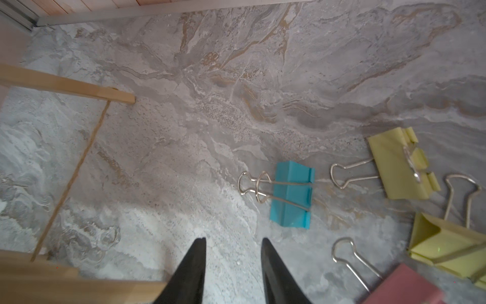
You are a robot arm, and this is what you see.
How much further along its pointing direction must the tool tip go to reach the level of the teal clip at pixel x=292, y=195, in metres? Leave out the unit.
0.049

Work out how far left or right the teal clip at pixel x=292, y=195 is from the claw. Answer in metres. Leave out the unit. Count right as positive.
0.048

